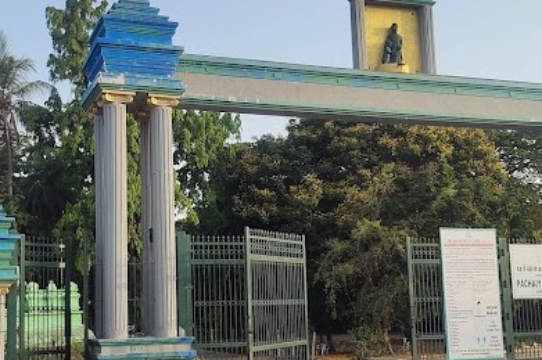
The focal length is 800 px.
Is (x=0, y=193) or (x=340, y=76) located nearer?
(x=340, y=76)

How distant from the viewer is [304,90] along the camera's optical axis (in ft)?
49.5

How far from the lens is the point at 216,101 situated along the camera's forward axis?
1429cm

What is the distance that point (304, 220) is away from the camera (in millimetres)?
27553

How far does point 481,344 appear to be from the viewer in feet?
52.5

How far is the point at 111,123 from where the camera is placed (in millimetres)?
13269

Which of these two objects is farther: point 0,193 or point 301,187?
point 0,193

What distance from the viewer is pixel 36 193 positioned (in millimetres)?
32852

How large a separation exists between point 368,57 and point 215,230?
15290mm

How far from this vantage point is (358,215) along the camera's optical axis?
2629 cm

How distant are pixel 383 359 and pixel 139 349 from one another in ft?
41.8

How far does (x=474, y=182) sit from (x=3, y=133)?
20.9 metres

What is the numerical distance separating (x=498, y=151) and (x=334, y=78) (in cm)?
1989

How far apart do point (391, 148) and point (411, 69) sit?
11175 mm

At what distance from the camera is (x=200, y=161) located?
28087mm

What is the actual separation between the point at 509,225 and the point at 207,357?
14728 mm

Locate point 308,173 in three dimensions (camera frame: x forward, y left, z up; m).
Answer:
(28.65, -1.32, 0.22)

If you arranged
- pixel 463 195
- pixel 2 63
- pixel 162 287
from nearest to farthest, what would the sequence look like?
pixel 162 287 < pixel 463 195 < pixel 2 63

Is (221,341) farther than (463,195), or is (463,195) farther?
(463,195)

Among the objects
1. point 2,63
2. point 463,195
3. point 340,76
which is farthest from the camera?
point 2,63

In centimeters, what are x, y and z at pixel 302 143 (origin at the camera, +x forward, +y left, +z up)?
(2981, -117, 136)

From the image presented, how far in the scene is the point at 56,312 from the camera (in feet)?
47.0

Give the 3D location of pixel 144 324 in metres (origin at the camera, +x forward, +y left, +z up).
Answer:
(13.30, 2.12, -2.43)
